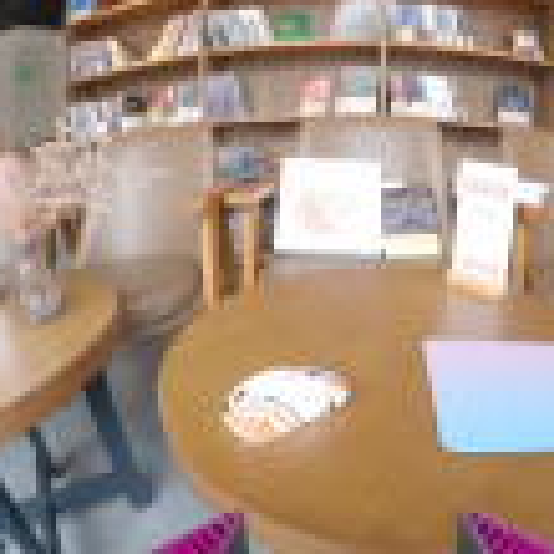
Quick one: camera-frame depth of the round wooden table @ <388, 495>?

About 309 millimetres.

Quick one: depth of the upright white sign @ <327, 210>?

About 1222 millimetres.

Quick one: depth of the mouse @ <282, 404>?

About 397 millimetres.

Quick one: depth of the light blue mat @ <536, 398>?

About 397 millimetres.

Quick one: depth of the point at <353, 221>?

About 1206 millimetres.

